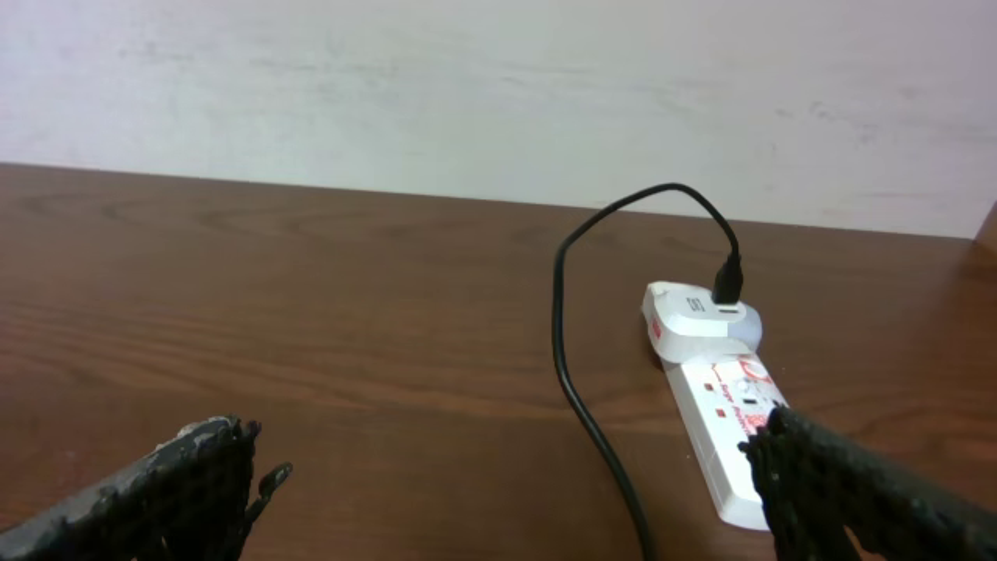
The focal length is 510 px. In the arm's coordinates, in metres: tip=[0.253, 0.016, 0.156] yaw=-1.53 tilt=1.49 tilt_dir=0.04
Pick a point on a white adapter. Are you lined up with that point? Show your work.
White adapter: at (704, 334)
Going straight down, the gripper lands: below the picture
Offset right in the picture ≈ 0.139 m
Offset up in the picture ≈ 0.204 m
Picture right, in the arm's axes = (cos(yaw), sin(yaw)) = (cos(-1.53), sin(-1.53)) = (0.041, -0.999)
Picture up, in the arm's axes = (-sin(yaw), cos(yaw)) = (0.999, 0.041)
Move = offset right * picture right + offset up * picture up = 0.139 * (0.041, -0.999) + 0.204 * (0.999, 0.041) = (0.209, -0.130) m
Target = tip + move = (0.253, 0.016) + (0.209, -0.130) = (0.462, -0.114) m
Length of the move = sqrt(0.209^2 + (-0.130)^2) = 0.246 m
Lined up (within 0.02 m)? 0.246 >= 0.02, so no
